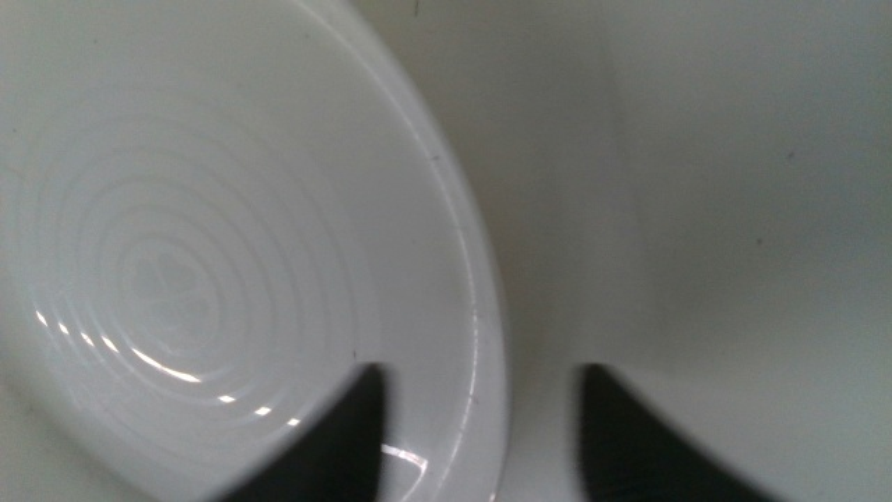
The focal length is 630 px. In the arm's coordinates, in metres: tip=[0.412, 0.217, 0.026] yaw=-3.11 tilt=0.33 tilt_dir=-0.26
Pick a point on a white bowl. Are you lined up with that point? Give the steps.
White bowl: at (245, 251)
Spot straight below the gripper: (496, 386)
Error right in the picture ≈ -0.057 m
Error up in the picture ≈ 0.027 m
Picture right, in the arm's axes = (cos(yaw), sin(yaw)) = (cos(-3.11), sin(-3.11)) = (-1.000, -0.032)
Picture up, in the arm's axes = (-sin(yaw), cos(yaw)) = (0.032, -1.000)
Move = error right × picture right + error up × picture up = -0.057 × (-1.000, -0.032) + 0.027 × (0.032, -1.000) = (0.058, -0.025) m
New position = tip + move = (0.412, 0.217) + (0.058, -0.025) = (0.470, 0.192) m
Length of the move = √(0.058² + (-0.025)²) = 0.063 m
Lined up (within 0.02 m)? 0.063 ≥ 0.02, so no
